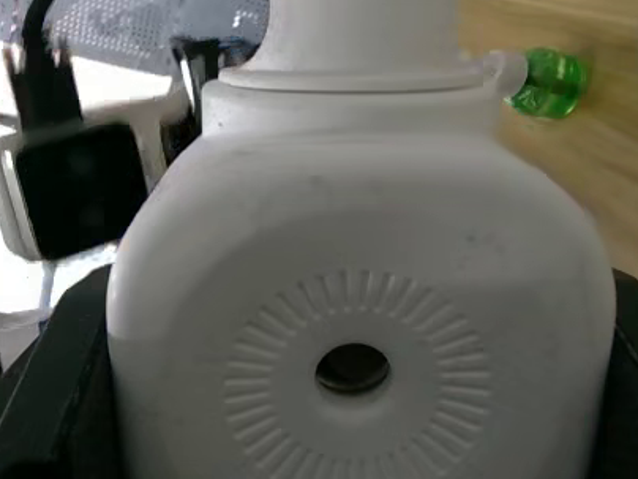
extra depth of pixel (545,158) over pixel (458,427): 0.372m
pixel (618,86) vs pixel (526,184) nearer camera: Pixel (526,184)
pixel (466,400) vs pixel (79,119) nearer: Pixel (466,400)
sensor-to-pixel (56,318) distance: 0.075m
